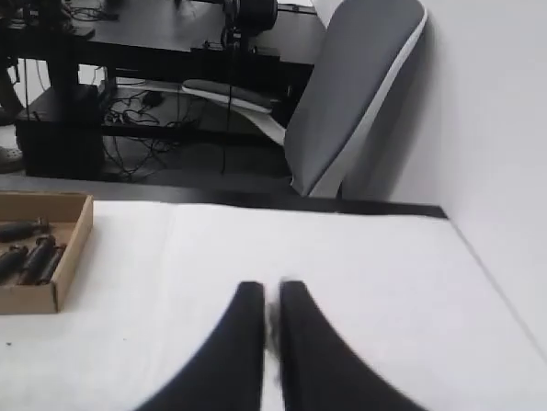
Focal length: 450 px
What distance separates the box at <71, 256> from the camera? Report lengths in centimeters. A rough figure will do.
roughly 46 centimeters
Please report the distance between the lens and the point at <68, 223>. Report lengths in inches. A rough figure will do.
roughly 22 inches
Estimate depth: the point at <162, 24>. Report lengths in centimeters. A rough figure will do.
roughly 148 centimeters
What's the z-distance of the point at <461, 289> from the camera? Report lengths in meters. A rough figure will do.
roughly 0.53 meters
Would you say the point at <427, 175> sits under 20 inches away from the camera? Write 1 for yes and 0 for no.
0
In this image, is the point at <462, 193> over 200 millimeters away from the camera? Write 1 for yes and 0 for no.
1
